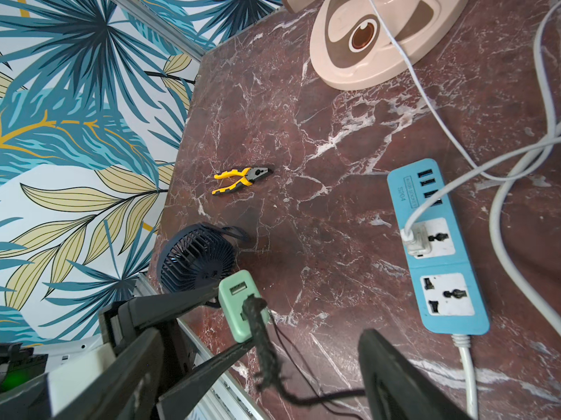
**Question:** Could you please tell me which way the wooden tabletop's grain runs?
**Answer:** The surface isn't wooden; it has a reddish-brown marble look with white veins.

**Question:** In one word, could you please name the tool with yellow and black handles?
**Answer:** Pliers

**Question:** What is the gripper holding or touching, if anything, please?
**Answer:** A light green adapter

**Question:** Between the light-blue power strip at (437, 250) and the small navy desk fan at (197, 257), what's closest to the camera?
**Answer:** The light-blue power strip.

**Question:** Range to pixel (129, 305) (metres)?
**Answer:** Approximately 0.175 m.

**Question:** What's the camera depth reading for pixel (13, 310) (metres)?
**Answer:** Approximately 0.547 m.

